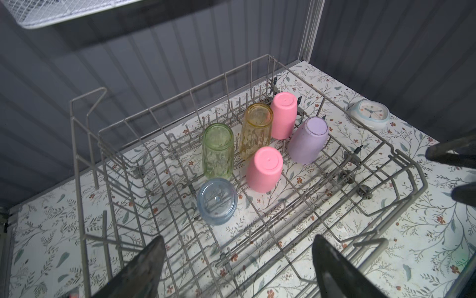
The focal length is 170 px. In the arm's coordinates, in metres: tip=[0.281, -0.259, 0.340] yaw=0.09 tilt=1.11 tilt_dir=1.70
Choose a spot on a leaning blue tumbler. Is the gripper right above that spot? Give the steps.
Leaning blue tumbler: at (217, 201)
Where the gripper would land: (250, 272)
Error right in the image ≈ -0.043 m
Error up in the image ≈ 0.082 m
Image right, in the arm's axes = (cos(yaw), sin(yaw)) = (cos(0.09), sin(0.09)) = (0.996, 0.090)
Image up, in the arm's axes = (-sin(yaw), cos(yaw)) = (-0.090, 0.996)
Move = error right × image right + error up × image up = -0.043 × (0.996, 0.090) + 0.082 × (-0.090, 0.996) = (-0.050, 0.078) m
Target = tip + move = (0.281, -0.259) + (-0.050, 0.078) = (0.231, -0.181) m
Distance to move = √((-0.050)² + 0.078²) = 0.093 m
Lined up (within 0.02 m)? 0.093 ≥ 0.02, so no
